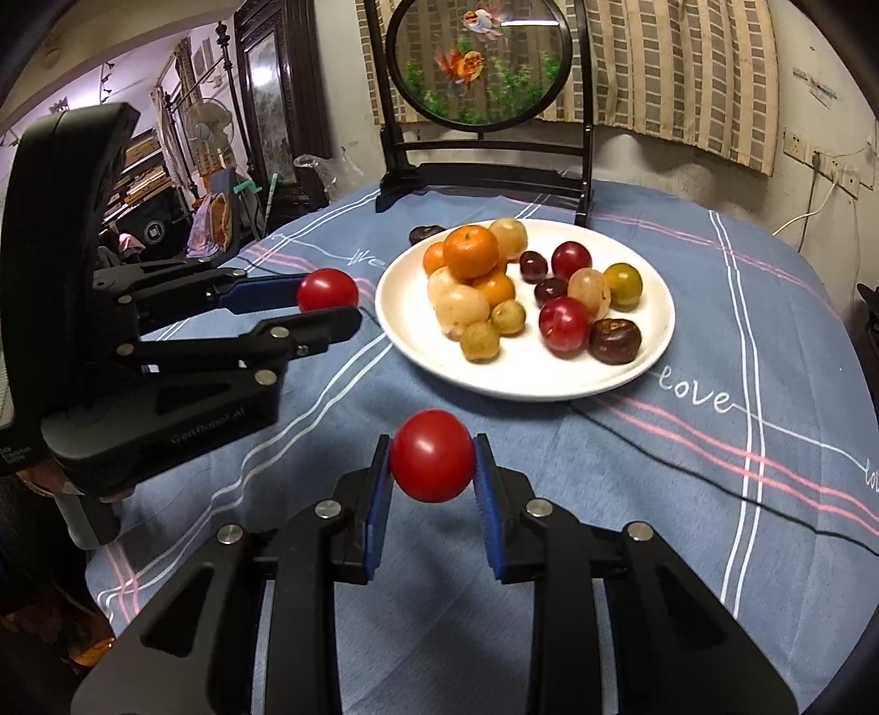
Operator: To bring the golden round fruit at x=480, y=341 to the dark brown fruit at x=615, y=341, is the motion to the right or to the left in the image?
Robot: right
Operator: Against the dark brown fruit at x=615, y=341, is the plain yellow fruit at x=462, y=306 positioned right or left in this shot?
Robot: left
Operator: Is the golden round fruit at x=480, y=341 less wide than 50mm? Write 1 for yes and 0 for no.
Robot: 1
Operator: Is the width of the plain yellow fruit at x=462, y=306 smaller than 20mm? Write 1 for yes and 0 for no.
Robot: 0
